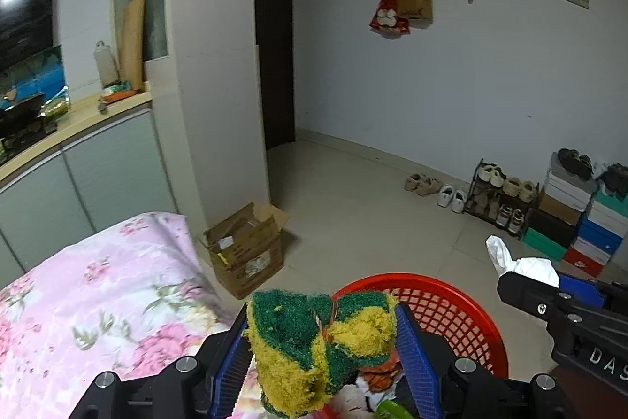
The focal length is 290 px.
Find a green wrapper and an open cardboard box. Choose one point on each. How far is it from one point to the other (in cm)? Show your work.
Green wrapper: at (397, 417), depth ≈ 27.2 cm
Open cardboard box: at (249, 246), depth ≈ 103.4 cm
Gap in the image plane ≈ 39.0 cm
Depth gap = 103.4 - 27.2 = 76.2 cm
Distance = √(gap in the image plane² + depth gap²) = √(39.0² + 76.2²) = 85.6 cm
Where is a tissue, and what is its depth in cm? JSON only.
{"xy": [521, 264], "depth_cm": 14.2}
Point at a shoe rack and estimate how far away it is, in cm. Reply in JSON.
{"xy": [502, 199], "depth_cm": 140.1}
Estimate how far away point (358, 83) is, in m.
1.82
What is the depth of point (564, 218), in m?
1.17
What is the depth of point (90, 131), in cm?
71.1
